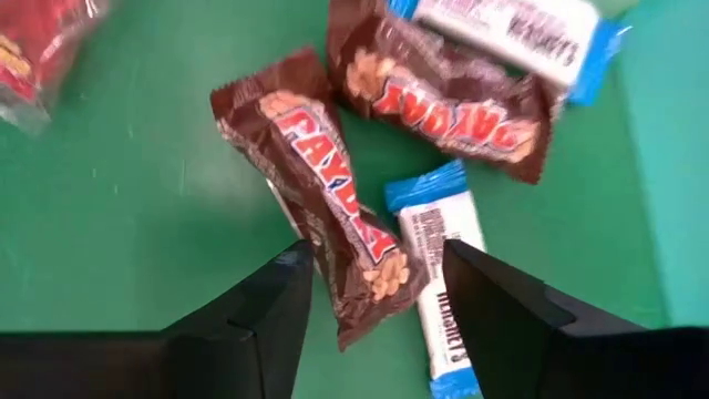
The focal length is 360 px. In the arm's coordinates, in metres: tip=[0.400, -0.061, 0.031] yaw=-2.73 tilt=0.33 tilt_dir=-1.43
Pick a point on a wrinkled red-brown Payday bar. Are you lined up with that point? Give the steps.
Wrinkled red-brown Payday bar: at (321, 194)
Going straight down, the gripper lands at: (384, 256)
Gap right in the image ~ -0.020 m
Gap up in the image ~ 0.020 m
Image right, in the arm's axes = (cos(yaw), sin(yaw)) = (cos(-2.73), sin(-2.73)) = (-0.916, -0.400)
Image up, in the arm's axes = (-sin(yaw), cos(yaw)) = (0.400, -0.916)
Move = gap right * image right + gap up * image up = -0.020 * (-0.916, -0.400) + 0.020 * (0.400, -0.916) = (0.026, -0.010) m
Goal = tip + move = (0.400, -0.061) + (0.026, -0.010) = (0.426, -0.071) m
Distance to move = sqrt(0.026**2 + (-0.010)**2) = 0.028 m
Lined up (within 0.02 m)? 0.028 >= 0.02, so no
